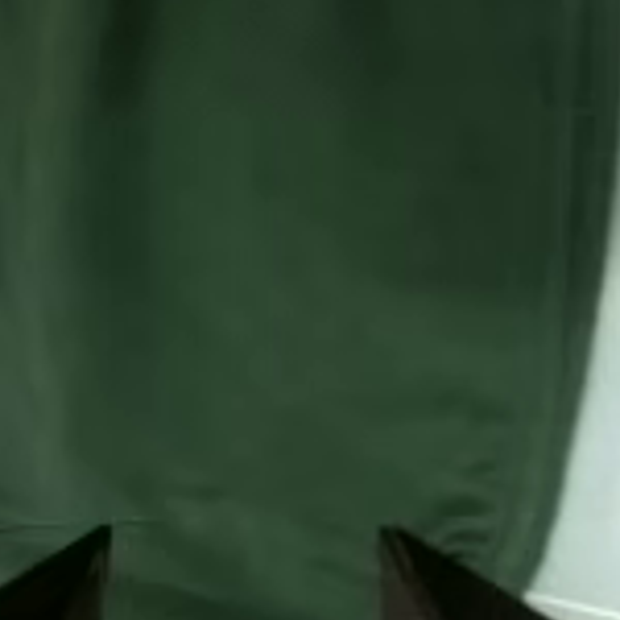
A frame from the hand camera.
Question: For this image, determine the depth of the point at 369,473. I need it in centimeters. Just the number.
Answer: 23.9

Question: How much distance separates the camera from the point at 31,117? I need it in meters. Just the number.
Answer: 0.259

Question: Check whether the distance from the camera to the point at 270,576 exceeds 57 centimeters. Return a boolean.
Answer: False

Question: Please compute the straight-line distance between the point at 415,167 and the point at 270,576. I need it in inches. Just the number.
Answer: 5.4

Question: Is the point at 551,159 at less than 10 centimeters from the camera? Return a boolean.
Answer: False

